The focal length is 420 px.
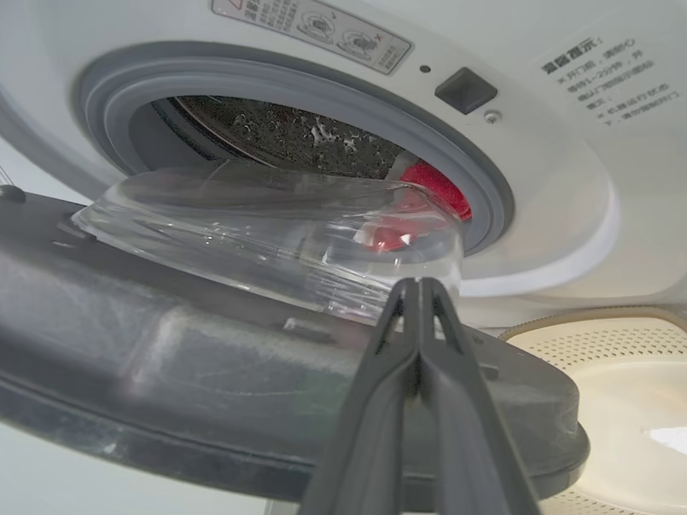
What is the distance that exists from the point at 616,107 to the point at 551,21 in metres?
0.040

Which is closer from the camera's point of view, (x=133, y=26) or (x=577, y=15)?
(x=577, y=15)

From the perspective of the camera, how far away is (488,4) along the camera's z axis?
4.75 inches

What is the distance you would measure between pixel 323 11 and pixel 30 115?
23.8 cm

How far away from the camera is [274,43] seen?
0.180m

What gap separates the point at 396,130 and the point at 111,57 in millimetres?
138

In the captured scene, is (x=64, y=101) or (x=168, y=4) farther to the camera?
(x=64, y=101)

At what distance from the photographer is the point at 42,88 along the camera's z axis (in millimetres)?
260

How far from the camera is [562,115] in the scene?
14.4 centimetres

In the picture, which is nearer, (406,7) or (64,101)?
(406,7)

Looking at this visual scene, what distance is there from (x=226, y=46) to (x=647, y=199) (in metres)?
0.199

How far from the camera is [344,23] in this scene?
159 mm

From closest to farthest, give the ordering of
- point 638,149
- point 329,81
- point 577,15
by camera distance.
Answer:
1. point 577,15
2. point 638,149
3. point 329,81

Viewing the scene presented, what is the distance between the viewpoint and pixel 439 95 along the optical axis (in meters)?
0.180

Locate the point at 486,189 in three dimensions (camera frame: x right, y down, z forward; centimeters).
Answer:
(8.1, -3.9, 23.2)

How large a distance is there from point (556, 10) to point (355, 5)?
0.210 feet

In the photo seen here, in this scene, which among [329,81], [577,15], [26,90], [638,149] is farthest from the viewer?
[26,90]

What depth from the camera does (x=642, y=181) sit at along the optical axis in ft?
0.542

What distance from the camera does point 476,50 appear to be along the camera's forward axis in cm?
13.5

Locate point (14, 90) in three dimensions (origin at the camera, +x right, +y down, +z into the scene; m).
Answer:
(-0.188, -0.095, 0.267)

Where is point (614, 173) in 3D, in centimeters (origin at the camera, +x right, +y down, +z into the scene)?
(11.5, -3.7, 16.6)

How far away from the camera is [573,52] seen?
12.4 cm

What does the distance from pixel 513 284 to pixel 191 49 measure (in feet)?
0.919
